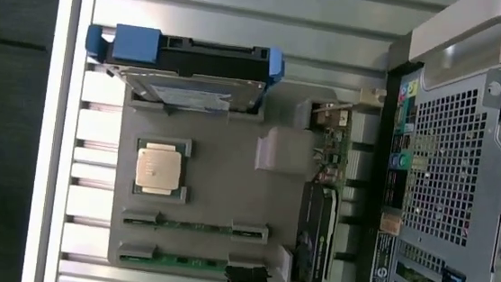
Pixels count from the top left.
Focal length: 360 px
Query: Moving your eyes upward from the bottom of the picture, which do you hit first: the square silver processor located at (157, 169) or the blue-labelled hard drive?
Result: The square silver processor
Query: Would the square silver processor mostly fit inside a crop of the image's left half?
Result: Yes
Query: If something struck the square silver processor on its right as seen in the photo, would the square silver processor move toward the edge or the middle of the frame?
Result: The edge
Query: Measuring distance in pixels from the image's bottom edge, which of the blue-labelled hard drive or the square silver processor is closer?
Result: The square silver processor
